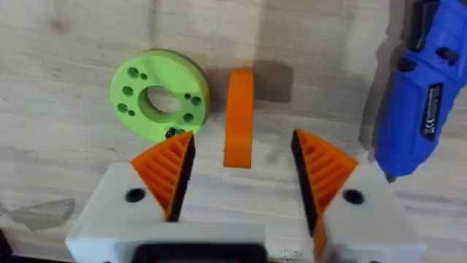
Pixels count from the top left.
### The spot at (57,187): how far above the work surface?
0.0in

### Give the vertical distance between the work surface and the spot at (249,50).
0.0in

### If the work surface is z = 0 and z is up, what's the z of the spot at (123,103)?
0.6in

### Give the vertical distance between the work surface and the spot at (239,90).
1.6in

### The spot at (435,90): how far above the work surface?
1.7in

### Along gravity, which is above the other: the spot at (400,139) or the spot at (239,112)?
the spot at (239,112)

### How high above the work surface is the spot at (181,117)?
0.8in

